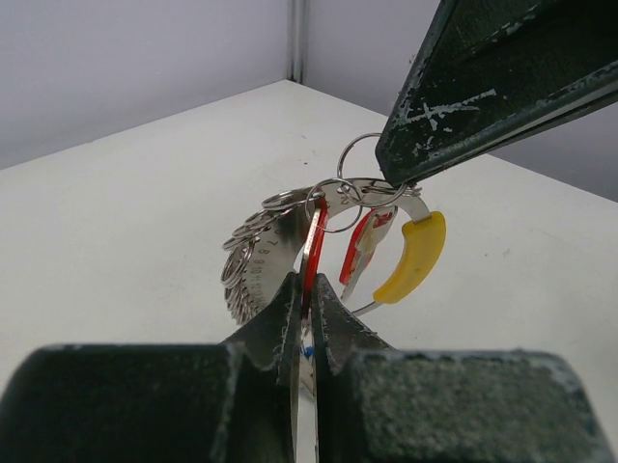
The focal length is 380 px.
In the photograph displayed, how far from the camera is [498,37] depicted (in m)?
0.096

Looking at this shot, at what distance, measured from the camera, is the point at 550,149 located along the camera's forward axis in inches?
21.85

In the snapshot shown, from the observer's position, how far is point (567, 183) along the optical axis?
56.1 centimetres

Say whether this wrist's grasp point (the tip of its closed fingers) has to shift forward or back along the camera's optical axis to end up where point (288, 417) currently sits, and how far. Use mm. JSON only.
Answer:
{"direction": "back", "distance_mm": 93}

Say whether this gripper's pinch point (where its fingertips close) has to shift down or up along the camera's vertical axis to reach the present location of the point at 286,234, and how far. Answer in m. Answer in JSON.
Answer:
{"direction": "up", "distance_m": 0.018}

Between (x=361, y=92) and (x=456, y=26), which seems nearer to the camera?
(x=456, y=26)

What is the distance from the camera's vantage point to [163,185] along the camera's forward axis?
46.7 centimetres

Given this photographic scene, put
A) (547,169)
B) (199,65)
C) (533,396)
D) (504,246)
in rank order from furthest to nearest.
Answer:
(199,65) > (547,169) > (504,246) > (533,396)

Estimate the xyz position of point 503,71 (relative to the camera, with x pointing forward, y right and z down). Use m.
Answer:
(0.096, 0.050, -0.042)

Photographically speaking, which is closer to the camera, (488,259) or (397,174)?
(397,174)

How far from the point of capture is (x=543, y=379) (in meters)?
0.032

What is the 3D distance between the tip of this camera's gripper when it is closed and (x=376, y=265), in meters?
0.238

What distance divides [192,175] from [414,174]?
16.80 inches

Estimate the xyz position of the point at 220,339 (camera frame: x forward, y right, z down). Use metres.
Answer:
(0.307, -0.072, 0.084)

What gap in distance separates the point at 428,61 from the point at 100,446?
11.0cm

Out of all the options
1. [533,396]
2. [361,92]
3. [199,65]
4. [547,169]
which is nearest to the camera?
[533,396]

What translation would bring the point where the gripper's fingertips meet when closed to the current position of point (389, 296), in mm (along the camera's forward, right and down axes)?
(42, 40, 13)

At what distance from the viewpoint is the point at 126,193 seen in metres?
0.451

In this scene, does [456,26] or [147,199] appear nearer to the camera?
[456,26]

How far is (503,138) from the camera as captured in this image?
0.326 ft

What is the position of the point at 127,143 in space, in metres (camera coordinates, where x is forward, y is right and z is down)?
(0.544, -0.263, -0.133)

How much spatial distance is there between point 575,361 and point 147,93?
2.141ft

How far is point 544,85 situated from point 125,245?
38.5cm

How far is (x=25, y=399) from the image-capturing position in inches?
1.25

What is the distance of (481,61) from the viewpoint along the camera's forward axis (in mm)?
98

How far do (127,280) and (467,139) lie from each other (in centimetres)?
33.3

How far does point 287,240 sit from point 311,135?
456 millimetres
